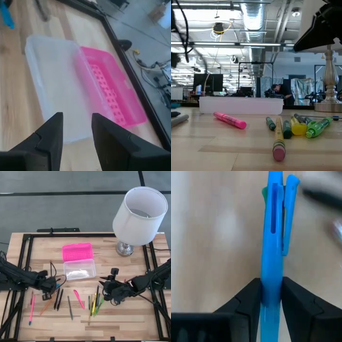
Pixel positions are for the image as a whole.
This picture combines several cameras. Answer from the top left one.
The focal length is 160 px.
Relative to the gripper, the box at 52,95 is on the left.
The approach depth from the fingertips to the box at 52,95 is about 19.0 cm.
